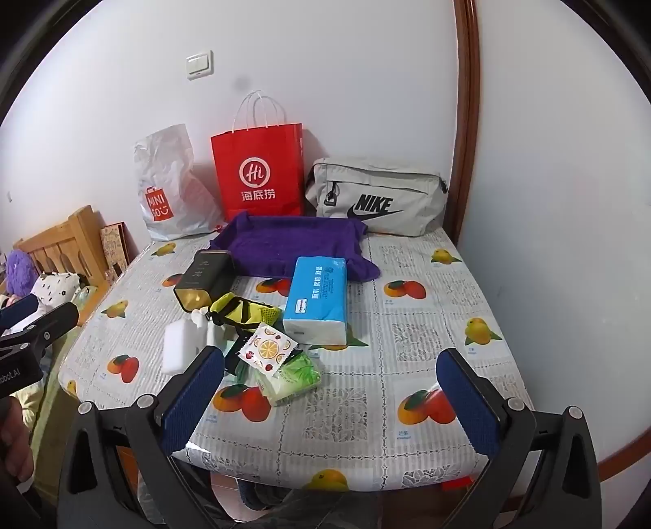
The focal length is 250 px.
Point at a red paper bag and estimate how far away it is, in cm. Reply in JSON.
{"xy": [260, 175], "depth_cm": 60.3}
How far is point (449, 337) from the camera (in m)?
0.371
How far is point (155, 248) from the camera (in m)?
0.609
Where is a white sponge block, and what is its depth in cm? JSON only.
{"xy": [182, 344], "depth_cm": 29.8}
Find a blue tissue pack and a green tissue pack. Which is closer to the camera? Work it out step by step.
Blue tissue pack: at (317, 299), depth ≈ 36.4 cm
Green tissue pack: at (291, 376), depth ≈ 30.0 cm
Depths: 30.0 < 36.4
Answer: green tissue pack
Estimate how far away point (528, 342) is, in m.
0.432
